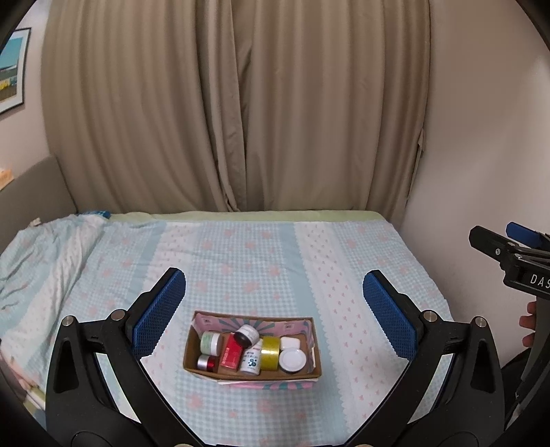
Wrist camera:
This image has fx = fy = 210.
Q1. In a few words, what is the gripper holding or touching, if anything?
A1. Nothing

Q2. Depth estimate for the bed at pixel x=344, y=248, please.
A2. 83.7 centimeters

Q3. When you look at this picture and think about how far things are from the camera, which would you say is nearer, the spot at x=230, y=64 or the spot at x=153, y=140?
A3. The spot at x=230, y=64

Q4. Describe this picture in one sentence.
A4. An open gripper with blue pads faces a bed with a blue-and-white striped sheet, on which sits an open box of small containers, with closed beige curtains behind.

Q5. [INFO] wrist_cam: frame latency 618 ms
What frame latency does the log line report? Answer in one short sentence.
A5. The log line reports a frame latency of 618 ms.

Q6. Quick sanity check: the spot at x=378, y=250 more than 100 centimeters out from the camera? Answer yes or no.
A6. No

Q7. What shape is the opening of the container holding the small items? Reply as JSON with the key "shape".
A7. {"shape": "rectangular"}

